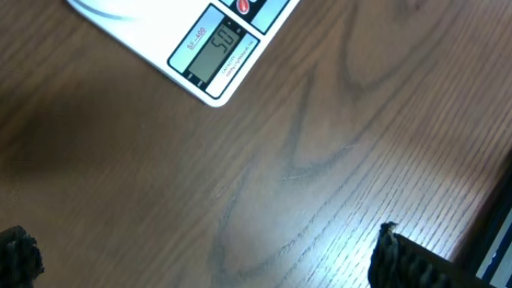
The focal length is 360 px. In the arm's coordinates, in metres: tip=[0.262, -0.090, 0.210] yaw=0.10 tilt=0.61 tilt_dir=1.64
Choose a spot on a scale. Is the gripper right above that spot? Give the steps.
Scale: pixel (200, 24)
Going straight down, the gripper lands at: (201, 203)
Gap right in the image ≈ -0.002 m
Gap up in the image ≈ 0.155 m
Image right, in the arm's axes = (cos(yaw), sin(yaw)) = (cos(0.10), sin(0.10)) = (0.995, 0.100)
Image up, in the arm's axes = (-sin(yaw), cos(yaw)) = (-0.100, 0.995)
Move = gap right * image right + gap up * image up = -0.002 * (0.995, 0.100) + 0.155 * (-0.100, 0.995) = (-0.017, 0.154) m
Goal = tip + move = (0.262, -0.090) + (-0.017, 0.154) = (0.245, 0.064) m
Distance to move = sqrt((-0.017)^2 + 0.154^2) = 0.155 m
Lined up (within 0.02 m)? 0.155 >= 0.02, so no
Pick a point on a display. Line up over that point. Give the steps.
Display: pixel (224, 39)
Going straight down, the gripper lands at: (201, 203)
Gap right in the image ≈ 0.019 m
Gap up in the image ≈ 0.143 m
Image right, in the arm's axes = (cos(yaw), sin(yaw)) = (cos(0.10), sin(0.10)) = (0.995, 0.100)
Image up, in the arm's axes = (-sin(yaw), cos(yaw)) = (-0.100, 0.995)
Move = gap right * image right + gap up * image up = 0.019 * (0.995, 0.100) + 0.143 * (-0.100, 0.995) = (0.005, 0.144) m
Goal = tip + move = (0.262, -0.090) + (0.005, 0.144) = (0.267, 0.054) m
Distance to move = sqrt(0.005^2 + 0.144^2) = 0.144 m
Lined up to begin with (within 0.02 m)? 0.144 >= 0.02, so no
